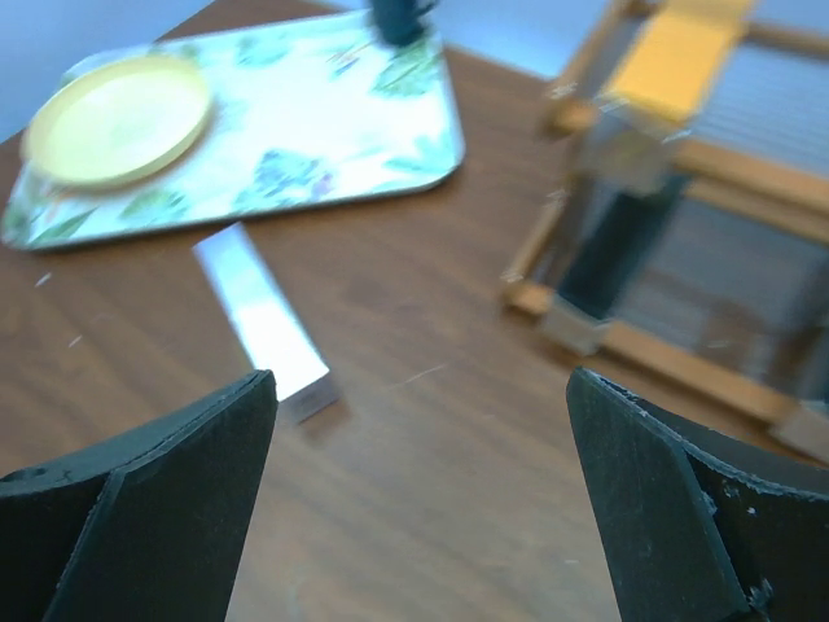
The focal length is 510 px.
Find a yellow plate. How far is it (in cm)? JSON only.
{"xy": [131, 115], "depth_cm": 56.0}
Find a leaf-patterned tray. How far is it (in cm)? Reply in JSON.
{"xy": [329, 115], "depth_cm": 54.2}
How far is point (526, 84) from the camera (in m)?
0.553
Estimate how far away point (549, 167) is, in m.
0.486
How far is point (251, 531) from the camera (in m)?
0.340
